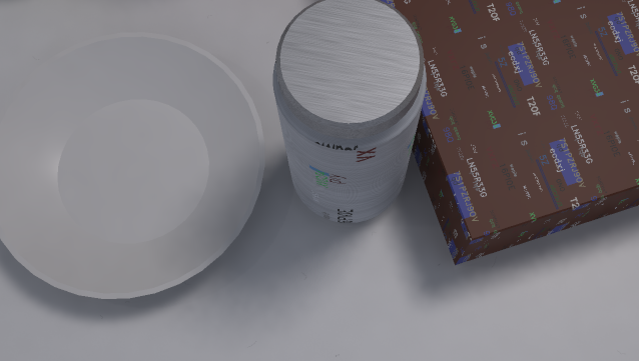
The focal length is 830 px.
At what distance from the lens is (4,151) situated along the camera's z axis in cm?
47.2

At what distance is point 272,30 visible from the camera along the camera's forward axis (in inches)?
20.15

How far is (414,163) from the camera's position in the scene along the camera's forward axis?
0.484 meters

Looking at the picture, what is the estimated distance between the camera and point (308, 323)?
1.507 feet

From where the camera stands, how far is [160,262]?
18.02 inches

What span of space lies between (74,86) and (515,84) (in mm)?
254

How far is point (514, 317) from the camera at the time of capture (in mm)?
457

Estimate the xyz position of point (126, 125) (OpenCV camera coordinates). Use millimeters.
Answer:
(-114, -33, 492)

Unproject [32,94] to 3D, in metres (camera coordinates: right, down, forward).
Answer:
(-0.166, -0.050, 0.481)

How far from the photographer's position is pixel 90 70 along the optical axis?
490 millimetres

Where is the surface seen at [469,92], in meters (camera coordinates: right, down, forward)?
(0.078, -0.046, 0.428)

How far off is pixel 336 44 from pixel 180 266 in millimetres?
172

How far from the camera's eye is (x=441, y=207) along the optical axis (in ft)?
1.487

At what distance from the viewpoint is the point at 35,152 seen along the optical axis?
1.580 feet
